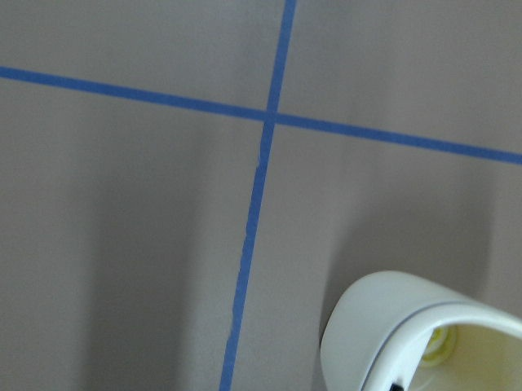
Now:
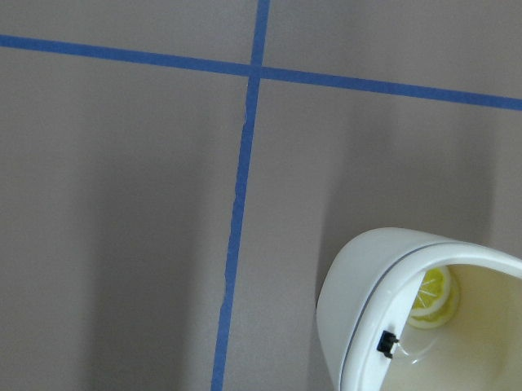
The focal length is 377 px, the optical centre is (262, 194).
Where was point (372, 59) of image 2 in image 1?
[381, 110]
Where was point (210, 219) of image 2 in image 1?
[221, 256]
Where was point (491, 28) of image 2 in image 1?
[492, 87]
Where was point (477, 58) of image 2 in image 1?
[479, 113]
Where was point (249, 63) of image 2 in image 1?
[265, 109]
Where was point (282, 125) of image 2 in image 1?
[294, 168]
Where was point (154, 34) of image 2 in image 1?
[176, 77]
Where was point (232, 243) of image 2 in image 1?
[242, 279]
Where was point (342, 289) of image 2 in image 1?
[351, 335]
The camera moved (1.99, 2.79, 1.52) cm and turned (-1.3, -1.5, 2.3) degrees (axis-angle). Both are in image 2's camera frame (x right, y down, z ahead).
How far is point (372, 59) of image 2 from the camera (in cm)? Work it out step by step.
Match in image 1: (381, 110)
Lens distortion: small
With the camera's turn undone = (381, 110) rotated by (1.3, 1.5, -2.3) degrees = (389, 95)
Disparity in y = 95 − 59 = 36 px
Pixels from centre = 95 − 194 = -99 px
Depth = (focal length × move down − pixels from centre × move ahead) / disparity = (377 × 2.79 − (-99) × 1.52) / 36 = (1051.83 − (-150.48)) / 36 = 1202.31 / 36 = 33.4 cm
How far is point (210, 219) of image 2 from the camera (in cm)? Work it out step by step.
Match in image 1: (221, 256)
Lens distortion: small
With the camera's turn undone = (221, 256) rotated by (1.3, 1.5, -2.3) degrees = (233, 248)
Disparity in y = 248 − 219 = 29 px
Pixels from centre = 248 − 194 = 54 px
Depth = (focal length × move down − pixels from centre × move ahead) / disparity = (377 × 2.79 − 54 × 1.52) / 29 = (1051.83 − 82.08) / 29 = 969.75 / 29 = 33.4 cm
